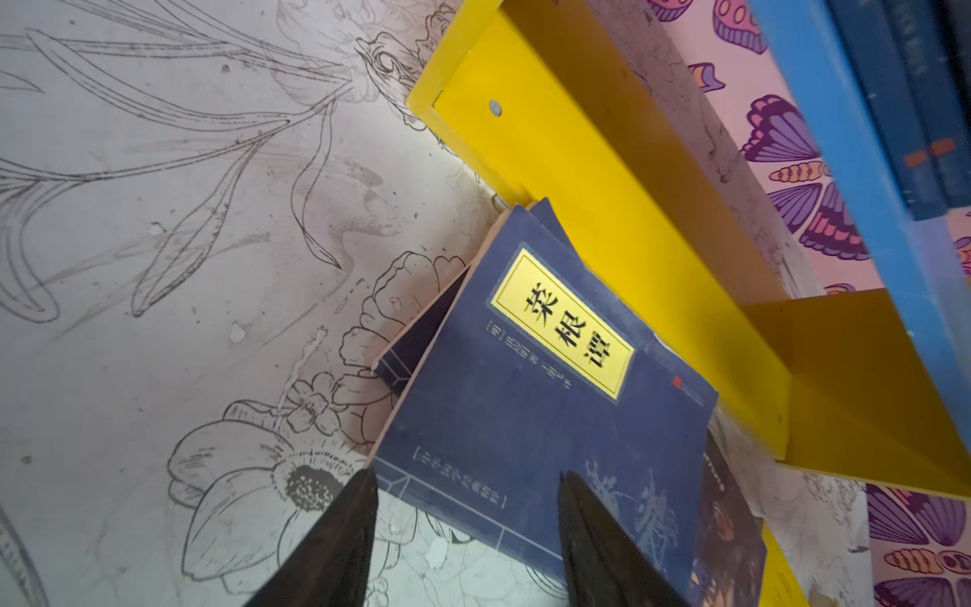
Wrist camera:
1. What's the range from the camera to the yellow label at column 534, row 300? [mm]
169 mm
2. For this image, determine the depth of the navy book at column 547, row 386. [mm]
171 mm
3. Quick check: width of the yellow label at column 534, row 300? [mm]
31 mm
